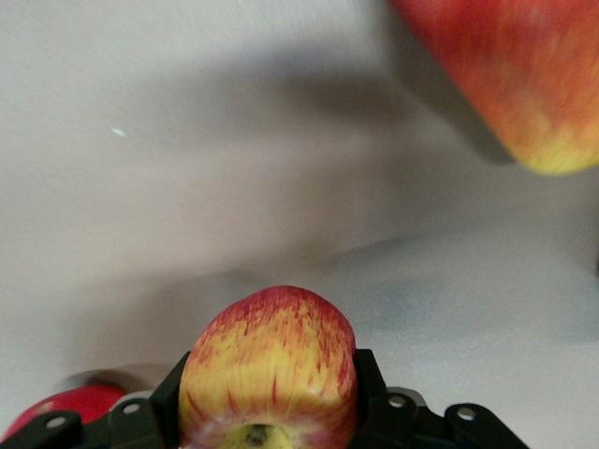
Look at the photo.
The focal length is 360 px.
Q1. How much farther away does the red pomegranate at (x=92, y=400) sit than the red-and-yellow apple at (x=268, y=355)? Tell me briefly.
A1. The red pomegranate at (x=92, y=400) is 85 mm farther back.

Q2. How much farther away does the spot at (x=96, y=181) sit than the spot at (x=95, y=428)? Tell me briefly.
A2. The spot at (x=96, y=181) is 54 mm farther back.

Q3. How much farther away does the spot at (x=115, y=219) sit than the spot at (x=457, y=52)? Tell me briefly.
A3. The spot at (x=115, y=219) is 76 mm farther back.

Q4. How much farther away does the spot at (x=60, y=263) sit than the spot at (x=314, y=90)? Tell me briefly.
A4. The spot at (x=60, y=263) is 48 mm farther back.

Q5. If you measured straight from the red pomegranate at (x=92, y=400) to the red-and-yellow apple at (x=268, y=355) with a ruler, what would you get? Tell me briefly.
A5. 149 mm or so.

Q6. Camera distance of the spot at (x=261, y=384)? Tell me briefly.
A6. About 114 mm from the camera.

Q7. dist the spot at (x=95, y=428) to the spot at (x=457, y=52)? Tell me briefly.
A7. Straight line: 149 mm.

